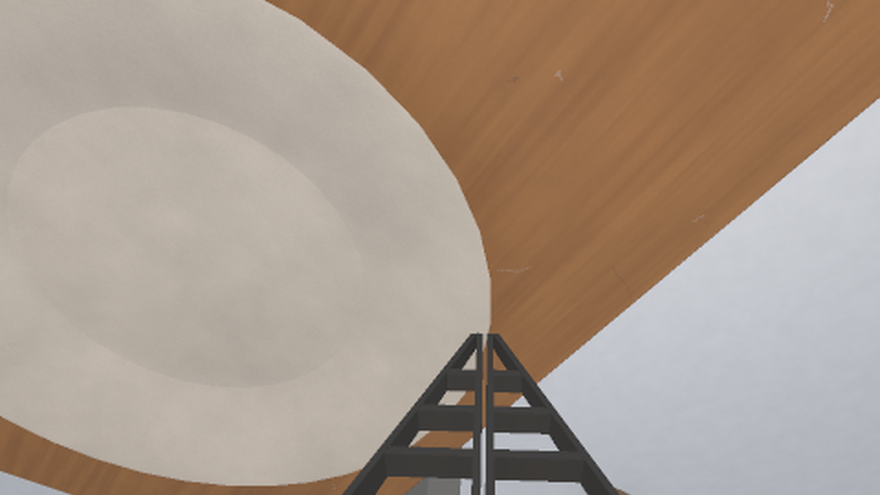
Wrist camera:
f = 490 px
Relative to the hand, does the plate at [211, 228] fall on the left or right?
Left.
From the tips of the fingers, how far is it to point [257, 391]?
Roughly 16.2 cm.
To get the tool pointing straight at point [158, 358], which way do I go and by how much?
Left by 15.6 cm, down by 7.9 cm.
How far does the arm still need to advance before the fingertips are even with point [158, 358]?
Roughly 5.9 cm.
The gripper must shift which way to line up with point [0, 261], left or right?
Left.
